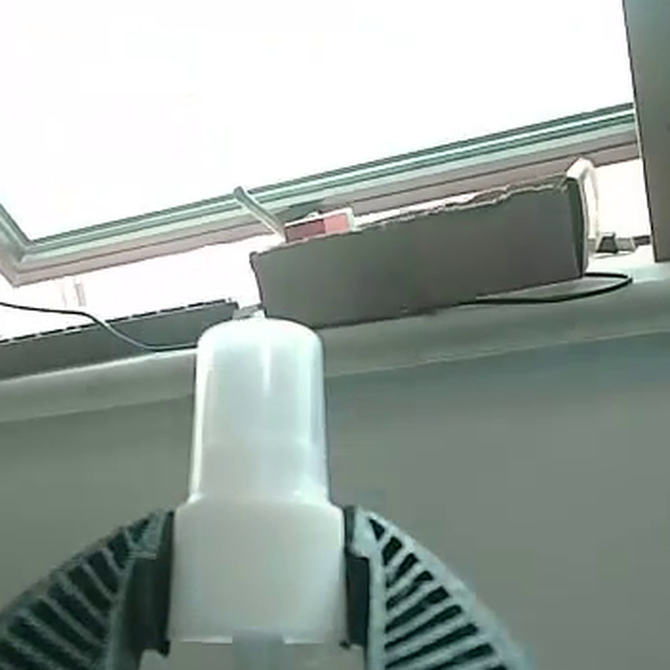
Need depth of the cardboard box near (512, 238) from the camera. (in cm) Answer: Roughly 42.9cm
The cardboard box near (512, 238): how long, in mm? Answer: Roughly 183mm
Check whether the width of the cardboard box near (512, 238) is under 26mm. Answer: No
